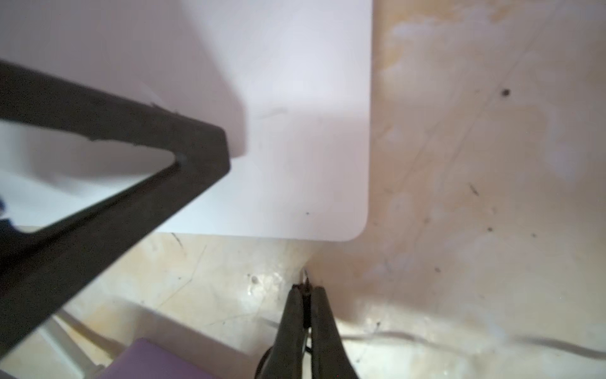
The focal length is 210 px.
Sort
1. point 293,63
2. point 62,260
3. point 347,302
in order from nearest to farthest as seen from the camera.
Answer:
point 62,260 < point 293,63 < point 347,302

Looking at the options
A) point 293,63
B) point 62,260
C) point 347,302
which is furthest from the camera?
point 347,302

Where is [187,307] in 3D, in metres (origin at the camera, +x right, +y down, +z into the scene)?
(-0.062, 0.060, 0.113)

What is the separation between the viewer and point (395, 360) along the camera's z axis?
0.097 m

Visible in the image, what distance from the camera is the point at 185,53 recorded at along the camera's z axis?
7.9 centimetres

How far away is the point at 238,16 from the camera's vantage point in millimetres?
75

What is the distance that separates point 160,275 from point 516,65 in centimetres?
17.9

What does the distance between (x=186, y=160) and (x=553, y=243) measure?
136 millimetres

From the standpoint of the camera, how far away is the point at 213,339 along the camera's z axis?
4.43 inches

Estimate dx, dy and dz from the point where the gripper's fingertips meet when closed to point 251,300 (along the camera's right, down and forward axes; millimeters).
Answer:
(-27, 2, 11)

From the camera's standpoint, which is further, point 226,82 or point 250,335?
point 250,335

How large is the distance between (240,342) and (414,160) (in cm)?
11.8

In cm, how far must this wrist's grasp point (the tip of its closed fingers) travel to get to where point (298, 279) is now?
1.1

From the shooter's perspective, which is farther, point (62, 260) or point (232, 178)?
point (232, 178)

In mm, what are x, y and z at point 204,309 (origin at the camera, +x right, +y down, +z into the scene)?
(-52, 60, 111)

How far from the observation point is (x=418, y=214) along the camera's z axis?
0.288 ft

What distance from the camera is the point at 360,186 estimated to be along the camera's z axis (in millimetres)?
77

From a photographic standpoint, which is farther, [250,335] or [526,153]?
[250,335]

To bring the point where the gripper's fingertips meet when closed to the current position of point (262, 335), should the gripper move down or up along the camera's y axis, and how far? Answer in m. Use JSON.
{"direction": "down", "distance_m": 0.020}

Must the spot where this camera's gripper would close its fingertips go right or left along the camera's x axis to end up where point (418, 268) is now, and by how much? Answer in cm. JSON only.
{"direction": "right", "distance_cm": 4.8}

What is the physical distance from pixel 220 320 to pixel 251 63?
0.374 ft

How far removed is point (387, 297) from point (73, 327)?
0.183 metres

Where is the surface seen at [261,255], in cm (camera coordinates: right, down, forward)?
(-2.1, 3.1, 10.2)

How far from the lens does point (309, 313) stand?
93mm

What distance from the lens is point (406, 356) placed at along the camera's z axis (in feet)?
0.316

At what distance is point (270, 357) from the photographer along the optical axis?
6.5 cm
